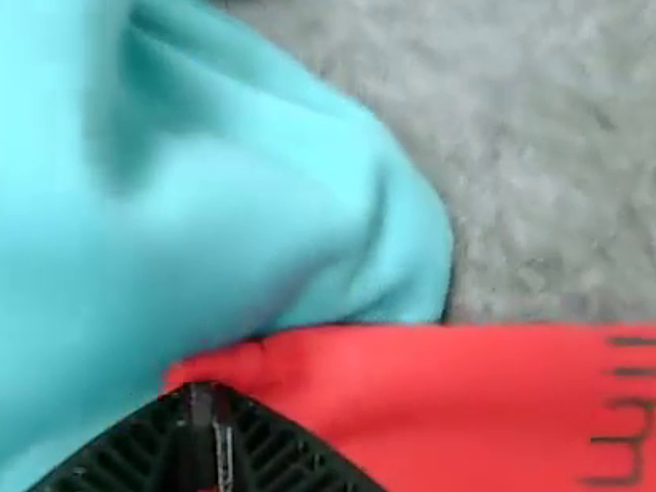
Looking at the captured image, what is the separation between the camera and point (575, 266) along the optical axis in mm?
155

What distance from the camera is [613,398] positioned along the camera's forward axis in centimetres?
13.2

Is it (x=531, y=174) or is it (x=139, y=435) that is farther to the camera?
(x=531, y=174)

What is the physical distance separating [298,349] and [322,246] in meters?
0.02

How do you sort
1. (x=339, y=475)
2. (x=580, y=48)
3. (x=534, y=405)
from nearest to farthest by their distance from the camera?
(x=339, y=475)
(x=534, y=405)
(x=580, y=48)

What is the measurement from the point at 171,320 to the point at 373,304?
0.140 feet

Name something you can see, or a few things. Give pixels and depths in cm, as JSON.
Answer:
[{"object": "red shirt", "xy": [467, 468], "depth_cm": 13.0}]

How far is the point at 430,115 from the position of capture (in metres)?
0.16

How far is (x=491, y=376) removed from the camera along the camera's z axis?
0.422 ft

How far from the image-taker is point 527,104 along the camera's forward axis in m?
0.16

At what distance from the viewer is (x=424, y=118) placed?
0.16 m

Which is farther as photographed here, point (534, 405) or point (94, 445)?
point (534, 405)

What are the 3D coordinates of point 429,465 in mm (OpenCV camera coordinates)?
(18, 39, 129)

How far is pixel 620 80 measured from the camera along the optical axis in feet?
0.54

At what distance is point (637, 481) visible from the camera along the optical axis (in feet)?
0.43

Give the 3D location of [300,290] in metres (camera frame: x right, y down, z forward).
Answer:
(-0.005, 0.008, 0.132)

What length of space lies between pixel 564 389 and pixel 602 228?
41mm

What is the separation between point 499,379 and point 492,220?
0.128 ft
